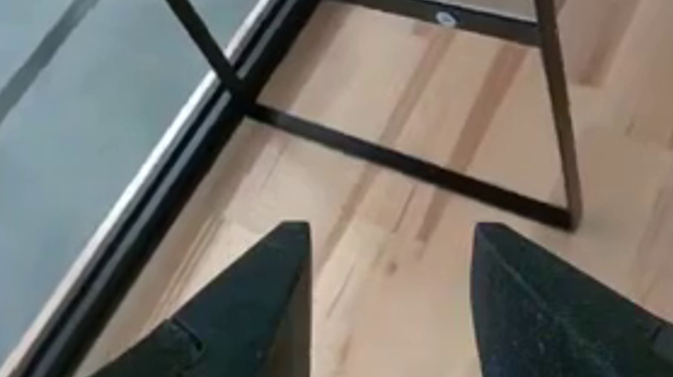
From the look of it, the point at 340,320 is 0.388 meters from the camera.
From the viewpoint, the point at 124,167 is farther than the point at 282,138 by approximately 1.195 meters.
For the point at 570,163 versus the point at 175,97, closer to the camera is the point at 570,163.
The front-to-back separation from the point at 269,370 back to the point at 662,209 is 0.295 meters.
